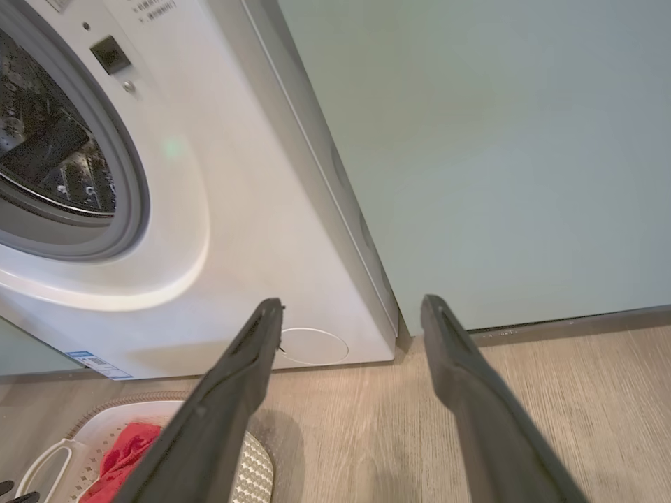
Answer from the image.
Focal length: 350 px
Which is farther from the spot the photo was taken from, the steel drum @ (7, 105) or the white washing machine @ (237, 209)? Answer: The steel drum.
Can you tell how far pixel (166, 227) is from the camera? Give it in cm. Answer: Roughly 37.9 cm.
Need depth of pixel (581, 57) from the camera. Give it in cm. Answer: Roughly 20.5 cm.
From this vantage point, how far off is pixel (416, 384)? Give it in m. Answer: Roughly 0.492 m.
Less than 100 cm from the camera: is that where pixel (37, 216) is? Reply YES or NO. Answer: YES.
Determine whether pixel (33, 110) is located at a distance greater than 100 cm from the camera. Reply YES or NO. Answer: NO.
